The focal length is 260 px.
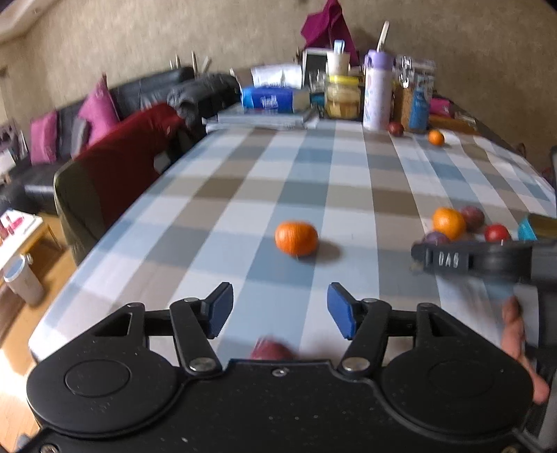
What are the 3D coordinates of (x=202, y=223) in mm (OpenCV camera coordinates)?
(-100, -5, 322)

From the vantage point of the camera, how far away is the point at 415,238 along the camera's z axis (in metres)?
0.279

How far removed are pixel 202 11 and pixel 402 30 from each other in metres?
1.363

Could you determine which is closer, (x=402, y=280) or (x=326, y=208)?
(x=402, y=280)

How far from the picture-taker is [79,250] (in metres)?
0.342

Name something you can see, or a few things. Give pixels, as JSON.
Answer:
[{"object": "blurred dark-red fruit", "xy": [272, 350]}]

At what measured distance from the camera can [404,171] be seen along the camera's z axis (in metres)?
0.406

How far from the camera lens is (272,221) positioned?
1.043 feet

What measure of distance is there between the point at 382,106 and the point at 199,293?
0.549 metres

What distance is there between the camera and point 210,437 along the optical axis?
0.122ft

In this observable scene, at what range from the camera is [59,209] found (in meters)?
0.306

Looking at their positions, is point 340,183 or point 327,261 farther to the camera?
point 340,183

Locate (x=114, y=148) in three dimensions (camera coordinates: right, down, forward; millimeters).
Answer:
(-326, -153, 417)

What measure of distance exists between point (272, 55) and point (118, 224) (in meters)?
1.616

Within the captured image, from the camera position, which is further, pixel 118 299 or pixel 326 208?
pixel 326 208

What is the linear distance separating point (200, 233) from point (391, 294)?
0.740 ft

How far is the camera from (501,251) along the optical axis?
0.424 ft

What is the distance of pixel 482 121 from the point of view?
4.324 ft
